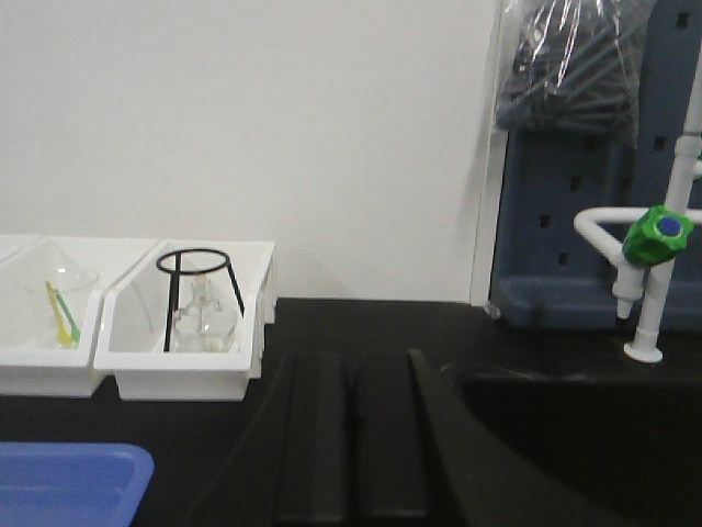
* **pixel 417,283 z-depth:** 83.3 centimetres
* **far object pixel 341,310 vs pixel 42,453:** pixel 341,310
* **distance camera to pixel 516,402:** 64.7 centimetres
